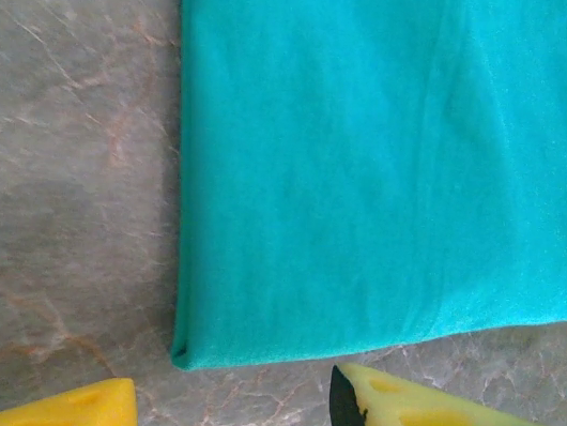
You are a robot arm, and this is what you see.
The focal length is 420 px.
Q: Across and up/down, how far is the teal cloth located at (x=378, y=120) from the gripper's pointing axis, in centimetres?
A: Move 5.2 cm to the right and 4.2 cm up.
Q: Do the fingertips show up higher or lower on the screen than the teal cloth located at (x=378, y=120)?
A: The fingertips are lower in the image.
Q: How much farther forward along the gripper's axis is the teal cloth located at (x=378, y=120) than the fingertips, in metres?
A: It's 0.086 m.
